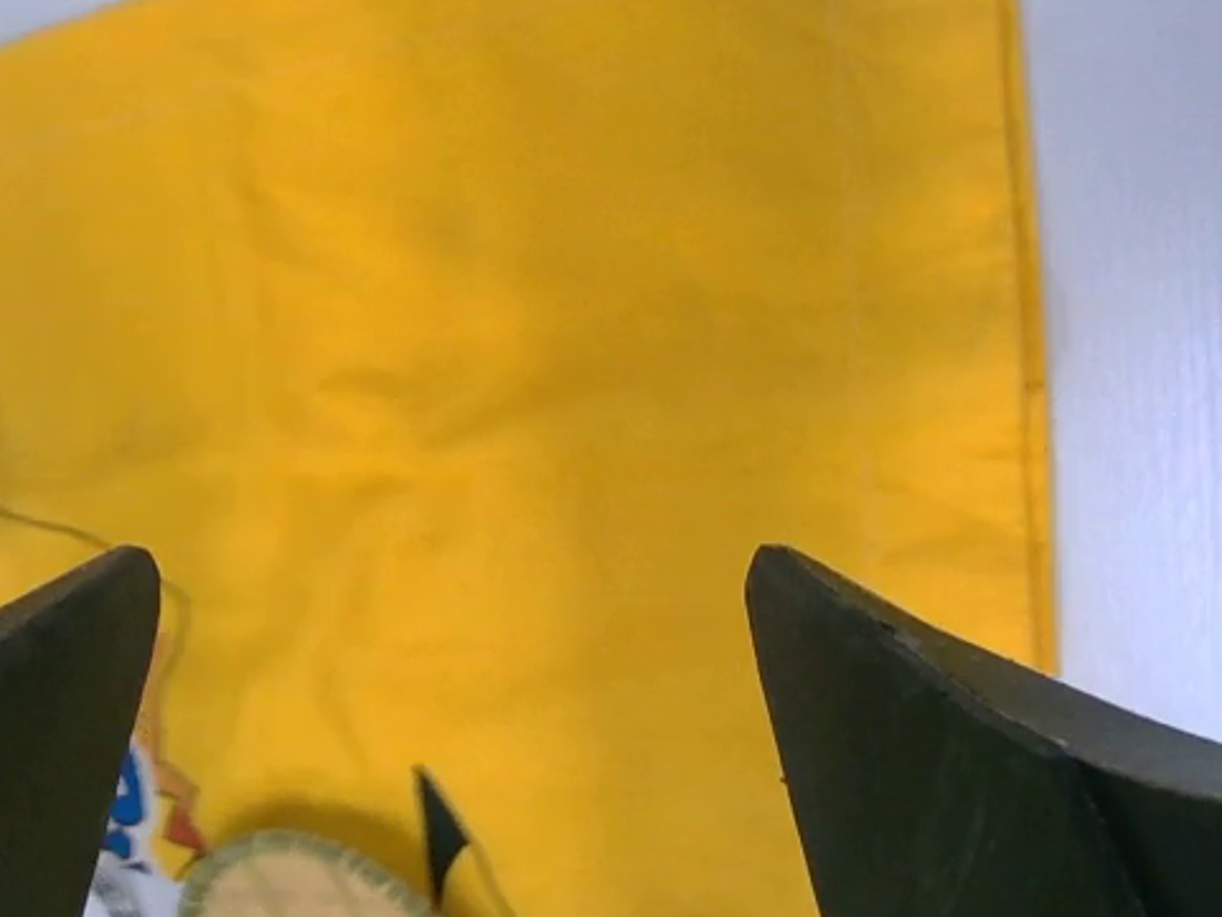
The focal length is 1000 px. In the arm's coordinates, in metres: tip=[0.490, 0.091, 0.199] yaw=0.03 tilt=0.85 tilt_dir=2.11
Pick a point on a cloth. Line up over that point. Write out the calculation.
Cloth: pixel (529, 240)
Where the gripper would land: (742, 413)
Offset right in the image ~ -0.071 m
Offset up in the image ~ 0.052 m
Image right, in the arm's axes = (cos(yaw), sin(yaw)) = (cos(0.03), sin(0.03)) = (1.000, 0.030)
Image up, in the arm's axes = (-sin(yaw), cos(yaw)) = (-0.030, 1.000)
Move = offset right * image right + offset up * image up = -0.071 * (1.000, 0.030) + 0.052 * (-0.030, 1.000) = (-0.073, 0.050) m
Goal = tip + move = (0.490, 0.091) + (-0.073, 0.050) = (0.417, 0.141) m
Length of the move = sqrt((-0.073)**2 + 0.050**2) = 0.088 m
Lined up already (within 0.02 m)? 0.088 >= 0.02, so no
